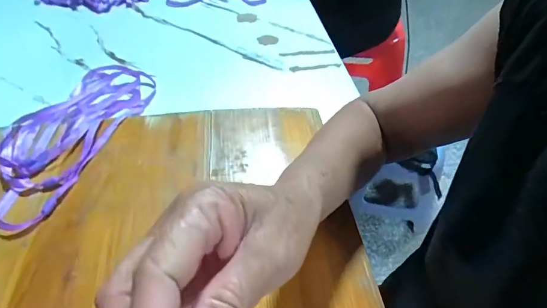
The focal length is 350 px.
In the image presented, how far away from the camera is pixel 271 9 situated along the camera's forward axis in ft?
2.572

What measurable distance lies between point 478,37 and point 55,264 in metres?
0.413

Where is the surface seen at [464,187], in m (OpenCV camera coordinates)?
(0.177, 0.031, 0.321)

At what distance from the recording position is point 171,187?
361 millimetres

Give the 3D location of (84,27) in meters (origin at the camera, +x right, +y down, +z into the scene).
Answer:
(-0.375, -0.250, 0.693)

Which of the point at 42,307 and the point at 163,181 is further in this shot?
the point at 163,181

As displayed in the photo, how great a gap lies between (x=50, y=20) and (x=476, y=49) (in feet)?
2.550

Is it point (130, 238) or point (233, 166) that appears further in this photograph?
point (233, 166)

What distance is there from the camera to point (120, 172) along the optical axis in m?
0.377

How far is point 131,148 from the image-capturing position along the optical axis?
15.76 inches

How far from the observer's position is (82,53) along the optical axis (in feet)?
2.036

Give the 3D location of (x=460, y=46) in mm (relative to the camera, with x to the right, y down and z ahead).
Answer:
(163, -94, 300)

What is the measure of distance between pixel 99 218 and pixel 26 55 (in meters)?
0.462

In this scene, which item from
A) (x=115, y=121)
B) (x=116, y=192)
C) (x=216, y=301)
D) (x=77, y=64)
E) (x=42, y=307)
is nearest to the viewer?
(x=216, y=301)

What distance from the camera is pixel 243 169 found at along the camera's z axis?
15.32 inches

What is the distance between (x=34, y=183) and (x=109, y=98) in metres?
0.195

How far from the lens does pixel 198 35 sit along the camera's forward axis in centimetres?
66.7

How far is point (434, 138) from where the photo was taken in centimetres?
35.6

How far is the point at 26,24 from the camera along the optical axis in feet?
2.323

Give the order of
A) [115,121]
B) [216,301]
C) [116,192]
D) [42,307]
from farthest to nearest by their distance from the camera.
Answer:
[115,121]
[116,192]
[42,307]
[216,301]

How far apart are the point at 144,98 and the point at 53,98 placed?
14.1 cm

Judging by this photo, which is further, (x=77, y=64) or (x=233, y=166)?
(x=77, y=64)

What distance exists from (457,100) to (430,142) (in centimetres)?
5.1
